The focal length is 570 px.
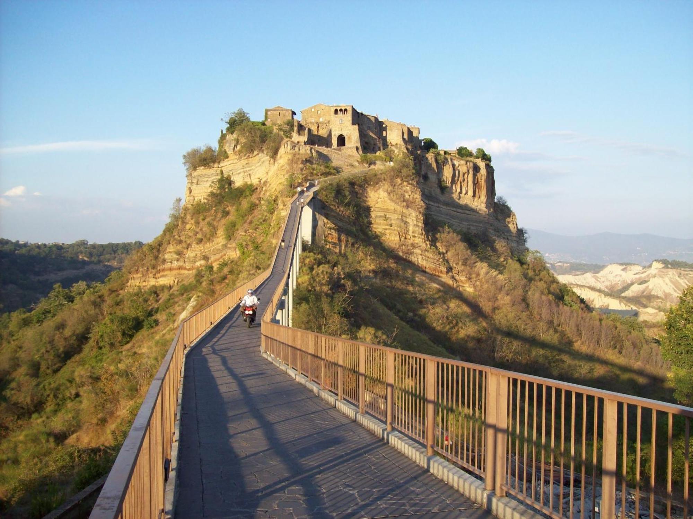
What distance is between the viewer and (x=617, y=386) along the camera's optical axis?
1425 inches

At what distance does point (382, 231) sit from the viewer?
4350 cm

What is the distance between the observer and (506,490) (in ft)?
16.5

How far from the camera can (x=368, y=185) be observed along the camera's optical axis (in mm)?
47031

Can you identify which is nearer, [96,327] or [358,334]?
[358,334]

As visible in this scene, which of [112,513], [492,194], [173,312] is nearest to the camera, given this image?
[112,513]

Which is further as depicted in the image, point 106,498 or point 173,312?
point 173,312

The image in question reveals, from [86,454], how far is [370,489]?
1152 centimetres

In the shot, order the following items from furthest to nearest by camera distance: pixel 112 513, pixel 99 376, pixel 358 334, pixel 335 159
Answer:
pixel 335 159 > pixel 99 376 > pixel 358 334 > pixel 112 513

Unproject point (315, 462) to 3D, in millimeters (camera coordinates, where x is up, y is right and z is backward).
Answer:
(-2269, -342, -6352)

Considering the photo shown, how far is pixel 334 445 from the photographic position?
7051mm

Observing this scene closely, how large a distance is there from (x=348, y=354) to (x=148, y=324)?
1385 inches

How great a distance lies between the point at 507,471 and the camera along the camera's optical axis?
6375 mm

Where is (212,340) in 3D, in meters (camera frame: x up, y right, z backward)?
(-2.50, -4.14, -17.58)

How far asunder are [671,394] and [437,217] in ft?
86.9

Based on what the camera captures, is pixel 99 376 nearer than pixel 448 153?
Yes

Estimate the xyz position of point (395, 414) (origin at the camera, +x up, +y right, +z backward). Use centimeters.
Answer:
(-204, 64, -747)

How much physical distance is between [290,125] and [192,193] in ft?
40.5

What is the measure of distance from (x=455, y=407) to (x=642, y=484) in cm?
196

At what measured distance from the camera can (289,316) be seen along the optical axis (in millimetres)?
21953

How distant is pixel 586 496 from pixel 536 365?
2741 cm

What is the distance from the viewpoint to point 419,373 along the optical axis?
6812 mm

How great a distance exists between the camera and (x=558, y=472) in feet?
41.5
